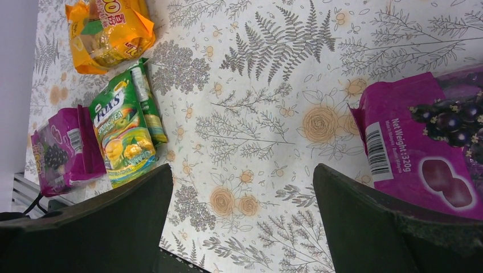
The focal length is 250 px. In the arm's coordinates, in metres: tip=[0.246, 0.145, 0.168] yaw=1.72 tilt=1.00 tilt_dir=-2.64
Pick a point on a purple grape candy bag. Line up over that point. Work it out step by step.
Purple grape candy bag: pixel (421, 131)
Where the gripper would land: (310, 158)
Gap right in the picture ≈ 0.101 m
Gap up in the picture ≈ 0.024 m
Picture right, in the arm's axes = (cos(yaw), sin(yaw)) = (cos(1.72), sin(1.72)) = (-0.149, 0.989)
Picture up, in the arm's axes = (-sin(yaw), cos(yaw)) = (-0.989, -0.149)
Move = gap right * picture right + gap up * picture up = 0.101 * (-0.149, 0.989) + 0.024 * (-0.989, -0.149) = (-0.039, 0.096) m
Target = tip + move = (0.246, 0.145) + (-0.039, 0.096) = (0.207, 0.241) m
Distance to move = sqrt((-0.039)^2 + 0.096^2) = 0.104 m
Already lined up (within 0.02 m)? 0.104 >= 0.02, so no
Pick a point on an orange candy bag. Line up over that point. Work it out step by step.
Orange candy bag: pixel (111, 34)
Where the gripper would land: (310, 158)
Gap right in the picture ≈ -0.287 m
Gap up in the picture ≈ 0.192 m
Picture right, in the arm's axes = (cos(yaw), sin(yaw)) = (cos(1.72), sin(1.72)) = (-0.149, 0.989)
Picture up, in the arm's axes = (-sin(yaw), cos(yaw)) = (-0.989, -0.149)
Move = gap right * picture right + gap up * picture up = -0.287 * (-0.149, 0.989) + 0.192 * (-0.989, -0.149) = (-0.147, -0.312) m
Target = tip + move = (0.246, 0.145) + (-0.147, -0.312) = (0.099, -0.167) m
Distance to move = sqrt((-0.147)^2 + (-0.312)^2) = 0.345 m
Already lined up (within 0.02 m)? 0.345 >= 0.02, so no
